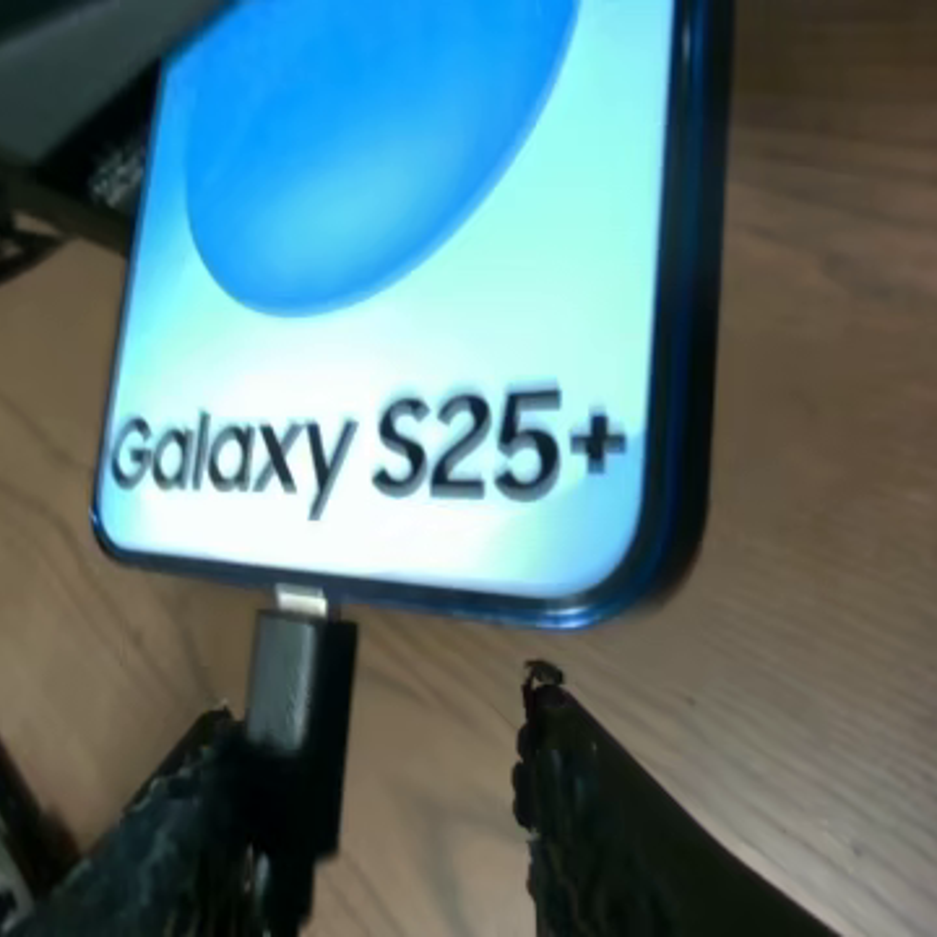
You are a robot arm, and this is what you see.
I'd like the distance from the camera to the phone at (407, 430). Tell me briefly.
Answer: Maybe 7.1 cm.
How far left/right must the TCP travel to sit in line with the phone at (407, 430)? Tell me briefly.
Answer: From here, 0.4 cm to the right.
As the gripper's camera sees it, which way, up or down, to aim at the phone at (407, 430)? Tell me briefly.
Answer: Looks like up.
